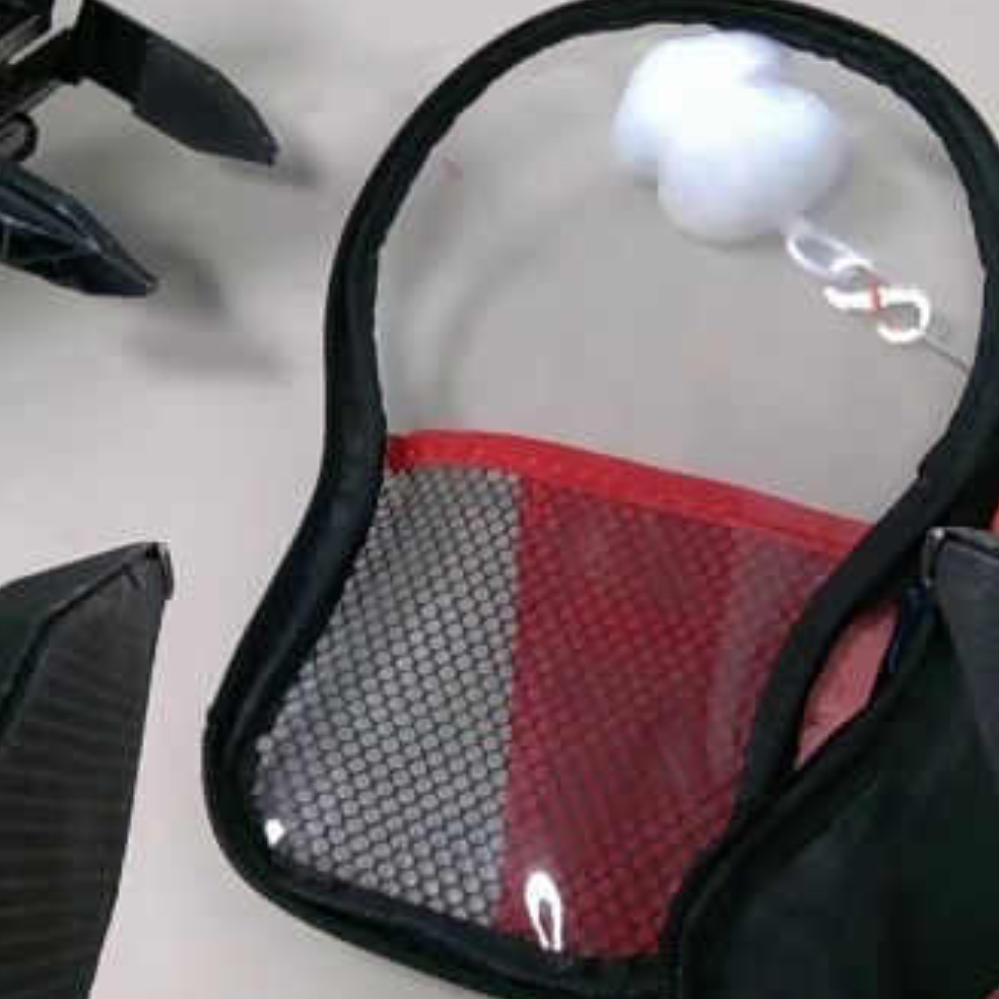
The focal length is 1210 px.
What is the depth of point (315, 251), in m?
0.375
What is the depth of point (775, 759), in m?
0.244
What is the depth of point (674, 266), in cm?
34.7
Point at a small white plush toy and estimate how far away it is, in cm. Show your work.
Pixel: (738, 150)
Endpoints: (651, 52), (803, 214)
Size in pixels = √((803 - 651)² + (214 - 52)²) = 222 px
Physical size ≈ 6.6 cm
Depth = focal length · physical size / size in pixels = 1210 · 6.6 / 222 = 36.0 cm
